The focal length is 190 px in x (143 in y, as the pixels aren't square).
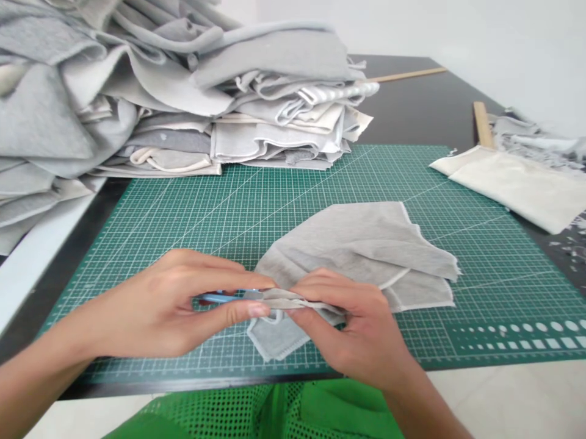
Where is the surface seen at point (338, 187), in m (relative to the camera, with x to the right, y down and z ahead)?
(0.077, -0.072, 0.320)

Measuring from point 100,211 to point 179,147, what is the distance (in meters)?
0.223

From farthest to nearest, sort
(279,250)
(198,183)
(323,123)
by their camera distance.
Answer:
(198,183), (323,123), (279,250)

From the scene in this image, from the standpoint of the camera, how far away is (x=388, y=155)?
38.0cm

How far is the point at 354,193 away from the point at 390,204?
0.197 feet

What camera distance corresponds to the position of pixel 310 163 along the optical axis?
0.336 metres

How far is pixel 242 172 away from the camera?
32.6 cm

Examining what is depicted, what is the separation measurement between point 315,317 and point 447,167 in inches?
16.09

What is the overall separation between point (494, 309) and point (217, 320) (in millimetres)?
310

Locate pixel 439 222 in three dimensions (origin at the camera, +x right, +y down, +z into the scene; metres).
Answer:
(0.222, 0.006, 0.294)

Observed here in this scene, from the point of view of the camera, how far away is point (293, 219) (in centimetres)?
27.6

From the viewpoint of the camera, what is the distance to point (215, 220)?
268 mm

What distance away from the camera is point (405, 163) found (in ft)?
1.210

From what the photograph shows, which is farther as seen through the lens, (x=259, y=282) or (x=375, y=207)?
(x=375, y=207)

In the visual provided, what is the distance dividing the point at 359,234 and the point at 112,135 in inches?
15.22

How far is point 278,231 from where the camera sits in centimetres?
26.4

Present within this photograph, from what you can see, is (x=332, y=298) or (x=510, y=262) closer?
(x=332, y=298)

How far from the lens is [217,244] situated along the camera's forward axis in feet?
0.811

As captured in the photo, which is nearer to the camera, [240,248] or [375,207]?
[240,248]

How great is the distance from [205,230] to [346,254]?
195mm

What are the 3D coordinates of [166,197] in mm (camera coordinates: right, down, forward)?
(-196, -44, 284)

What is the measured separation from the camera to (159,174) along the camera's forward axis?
0.980 feet

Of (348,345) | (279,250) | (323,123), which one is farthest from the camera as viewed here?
(323,123)
